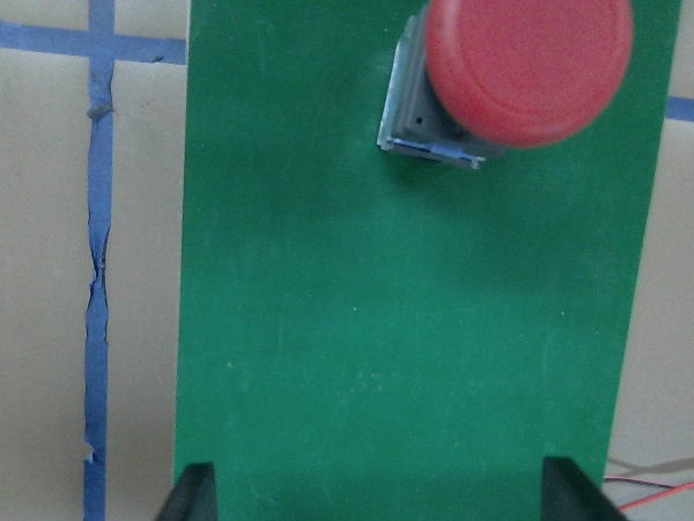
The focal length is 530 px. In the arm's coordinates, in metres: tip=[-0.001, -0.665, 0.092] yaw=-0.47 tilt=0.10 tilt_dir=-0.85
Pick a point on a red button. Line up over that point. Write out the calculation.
Red button: pixel (528, 68)
Where the gripper would land: (365, 443)
Offset right in the picture ≈ 0.029 m
Offset up in the picture ≈ 0.109 m
Picture right, in the arm's axes = (cos(yaw), sin(yaw)) = (cos(-0.47), sin(-0.47)) = (0.892, -0.453)
Picture up, in the arm's axes = (-sin(yaw), cos(yaw)) = (0.453, 0.892)
Move = offset right * picture right + offset up * picture up = 0.029 * (0.892, -0.453) + 0.109 * (0.453, 0.892) = (0.075, 0.084) m
Target = tip + move = (-0.001, -0.665) + (0.075, 0.084) = (0.074, -0.581) m
Distance to move = sqrt(0.075^2 + 0.084^2) = 0.113 m
Already lined up (within 0.02 m)? 0.113 >= 0.02, so no
